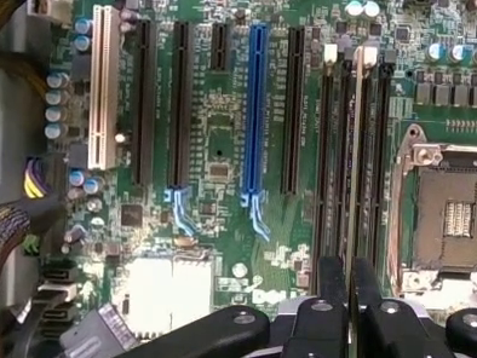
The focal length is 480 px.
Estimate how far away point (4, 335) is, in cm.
25.6
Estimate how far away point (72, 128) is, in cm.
25.8
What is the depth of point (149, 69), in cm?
25.2
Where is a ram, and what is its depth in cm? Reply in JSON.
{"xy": [354, 154], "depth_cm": 25.7}
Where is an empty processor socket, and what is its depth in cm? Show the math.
Pixel: (459, 217)
Endpoints: (456, 270), (462, 171)
Apparent size = √((462 - 456)² + (270 - 171)²) = 99 px
Actual size ≈ 5.6 cm
Depth = focal length · actual size / apparent size = 480 · 5.6 / 99 = 27.2 cm
